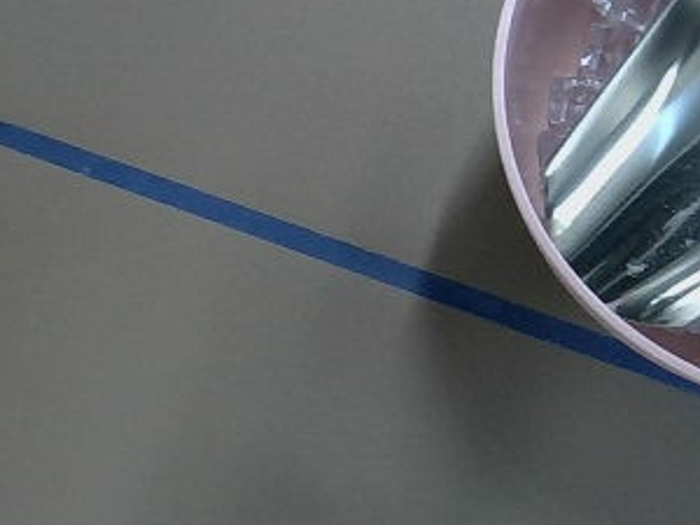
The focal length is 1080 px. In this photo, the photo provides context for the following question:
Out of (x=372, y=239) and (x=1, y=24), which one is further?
(x=1, y=24)

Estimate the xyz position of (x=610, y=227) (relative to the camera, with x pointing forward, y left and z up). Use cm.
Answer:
(35.3, -8.5, 1.1)

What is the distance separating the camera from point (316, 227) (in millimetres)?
426

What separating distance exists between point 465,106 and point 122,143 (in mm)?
139

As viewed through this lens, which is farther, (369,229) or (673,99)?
(369,229)

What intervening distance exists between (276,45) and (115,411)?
161mm

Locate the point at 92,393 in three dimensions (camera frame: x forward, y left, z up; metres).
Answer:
(0.418, 0.100, -0.051)

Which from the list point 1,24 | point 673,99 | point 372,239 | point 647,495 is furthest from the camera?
point 1,24

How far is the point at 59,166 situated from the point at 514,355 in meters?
0.197

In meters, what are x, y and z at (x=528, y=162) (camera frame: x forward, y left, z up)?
(0.358, -0.059, 0.033)

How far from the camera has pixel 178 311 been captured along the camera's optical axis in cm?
42.2

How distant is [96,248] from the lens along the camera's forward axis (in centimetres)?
43.1

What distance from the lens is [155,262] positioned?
42.8 cm

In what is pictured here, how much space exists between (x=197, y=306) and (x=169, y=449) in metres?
0.056

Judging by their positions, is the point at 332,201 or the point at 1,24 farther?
the point at 1,24

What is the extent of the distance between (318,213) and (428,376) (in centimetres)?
7.8

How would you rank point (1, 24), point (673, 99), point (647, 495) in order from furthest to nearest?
point (1, 24), point (647, 495), point (673, 99)

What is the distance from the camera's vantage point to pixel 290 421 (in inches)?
16.11

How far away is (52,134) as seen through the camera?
0.444 metres

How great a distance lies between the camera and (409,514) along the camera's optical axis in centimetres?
39.7

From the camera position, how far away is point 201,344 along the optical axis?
41.9 centimetres

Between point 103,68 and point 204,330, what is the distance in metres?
0.118

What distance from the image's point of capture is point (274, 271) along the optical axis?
42.3 cm
